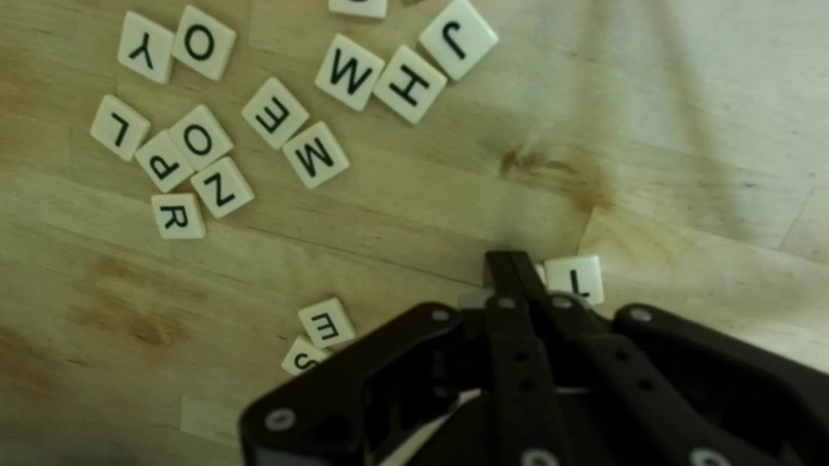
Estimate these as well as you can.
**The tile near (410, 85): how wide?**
The real-world width of the tile near (410, 85) is close to 1.9 centimeters.

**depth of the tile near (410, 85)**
The distance between the lens and the tile near (410, 85) is 15.6 centimeters.

